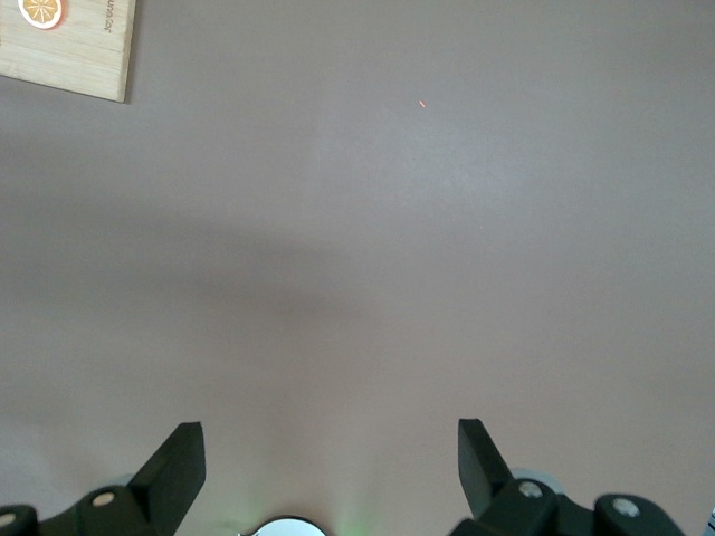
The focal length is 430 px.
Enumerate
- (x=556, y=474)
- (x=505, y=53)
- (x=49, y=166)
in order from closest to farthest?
(x=505, y=53) → (x=49, y=166) → (x=556, y=474)

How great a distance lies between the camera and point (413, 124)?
602 mm

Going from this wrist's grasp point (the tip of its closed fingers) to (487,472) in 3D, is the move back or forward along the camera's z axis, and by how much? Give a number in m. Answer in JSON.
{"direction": "back", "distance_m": 0.049}

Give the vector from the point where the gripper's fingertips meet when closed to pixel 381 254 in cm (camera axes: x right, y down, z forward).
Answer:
(4.2, -8.3, 47.5)

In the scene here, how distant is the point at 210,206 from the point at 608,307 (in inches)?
24.08

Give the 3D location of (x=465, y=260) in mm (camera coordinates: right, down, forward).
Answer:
(155, -13, 639)

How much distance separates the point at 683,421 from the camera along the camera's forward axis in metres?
0.681

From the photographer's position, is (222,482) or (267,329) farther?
(222,482)

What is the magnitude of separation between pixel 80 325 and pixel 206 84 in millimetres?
417

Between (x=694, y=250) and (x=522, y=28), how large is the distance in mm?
406

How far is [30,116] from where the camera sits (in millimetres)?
609

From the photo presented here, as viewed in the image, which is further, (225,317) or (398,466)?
(398,466)

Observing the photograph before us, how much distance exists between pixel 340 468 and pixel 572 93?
2.190 feet

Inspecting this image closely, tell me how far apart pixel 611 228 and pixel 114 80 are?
2.398 ft

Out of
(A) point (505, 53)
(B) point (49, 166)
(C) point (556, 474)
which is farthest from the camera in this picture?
(C) point (556, 474)

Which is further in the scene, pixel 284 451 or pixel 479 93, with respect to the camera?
pixel 284 451

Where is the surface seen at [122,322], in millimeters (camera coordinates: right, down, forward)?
(-370, 81, 667)

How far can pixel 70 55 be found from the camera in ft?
1.896

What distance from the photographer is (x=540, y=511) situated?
0.096 meters

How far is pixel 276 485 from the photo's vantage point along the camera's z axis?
0.718 meters

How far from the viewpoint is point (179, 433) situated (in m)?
0.135

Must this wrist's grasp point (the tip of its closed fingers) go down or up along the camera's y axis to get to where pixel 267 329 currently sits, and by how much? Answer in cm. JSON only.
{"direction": "down", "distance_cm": 3.3}

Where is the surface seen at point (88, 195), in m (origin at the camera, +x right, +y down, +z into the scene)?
(-0.399, -0.109, 0.630)

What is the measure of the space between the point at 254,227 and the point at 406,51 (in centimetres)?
32.4

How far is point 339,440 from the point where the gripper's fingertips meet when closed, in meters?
0.579

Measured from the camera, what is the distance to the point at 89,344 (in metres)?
0.676

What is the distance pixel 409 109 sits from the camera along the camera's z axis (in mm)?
599
